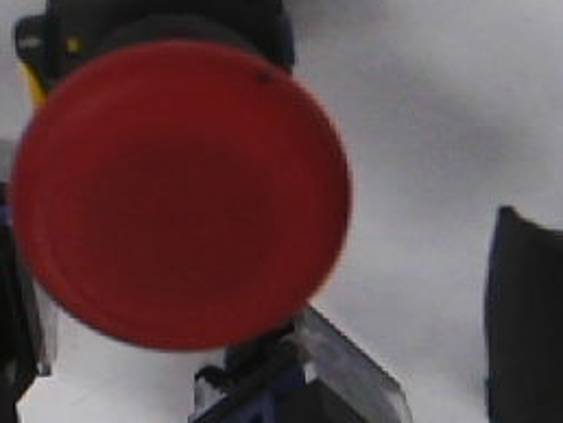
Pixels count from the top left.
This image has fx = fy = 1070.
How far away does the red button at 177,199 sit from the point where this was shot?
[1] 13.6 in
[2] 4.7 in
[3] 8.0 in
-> [2] 4.7 in
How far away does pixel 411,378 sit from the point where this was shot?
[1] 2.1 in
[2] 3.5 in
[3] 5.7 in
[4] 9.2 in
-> [4] 9.2 in
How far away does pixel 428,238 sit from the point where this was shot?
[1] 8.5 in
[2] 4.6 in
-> [1] 8.5 in
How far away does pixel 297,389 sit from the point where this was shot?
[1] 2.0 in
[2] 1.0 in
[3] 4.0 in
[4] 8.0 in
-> [4] 8.0 in
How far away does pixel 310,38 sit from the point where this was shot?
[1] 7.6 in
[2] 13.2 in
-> [1] 7.6 in
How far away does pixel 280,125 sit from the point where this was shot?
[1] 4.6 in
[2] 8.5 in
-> [1] 4.6 in
